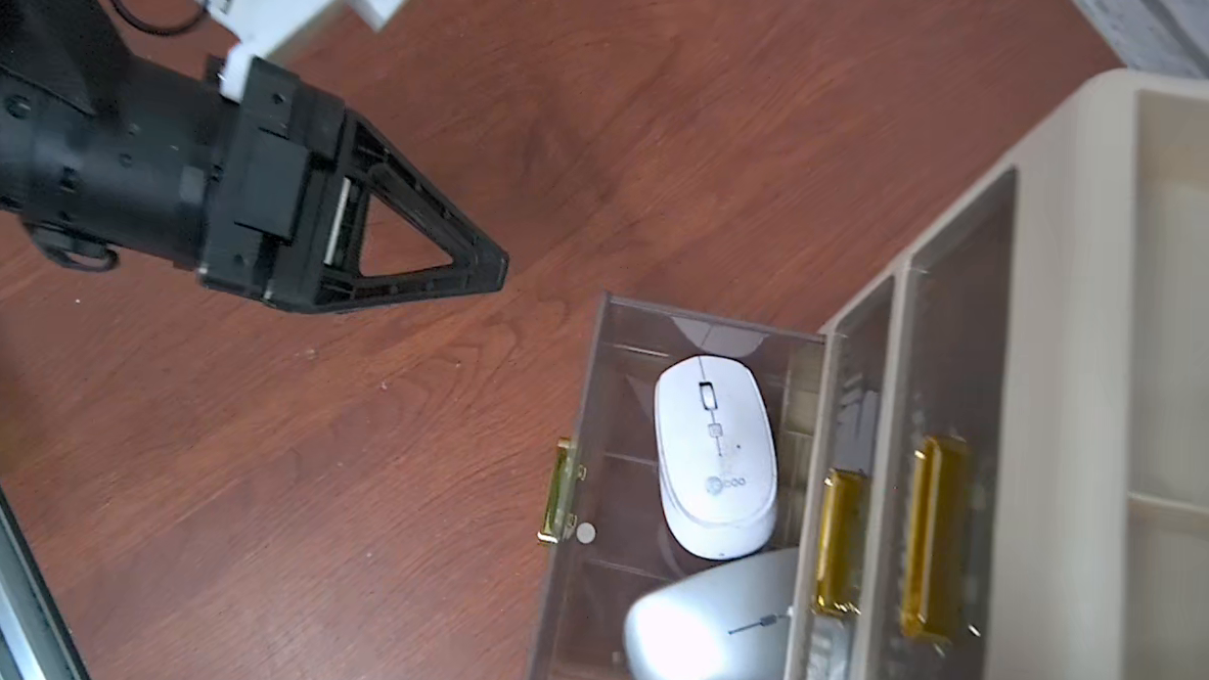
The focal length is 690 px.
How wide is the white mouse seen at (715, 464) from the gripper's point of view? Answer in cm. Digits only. 6.0
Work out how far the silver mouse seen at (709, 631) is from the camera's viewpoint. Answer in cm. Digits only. 33.4
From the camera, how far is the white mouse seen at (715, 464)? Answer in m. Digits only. 0.344
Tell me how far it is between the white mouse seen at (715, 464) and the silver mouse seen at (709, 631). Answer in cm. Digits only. 7.5
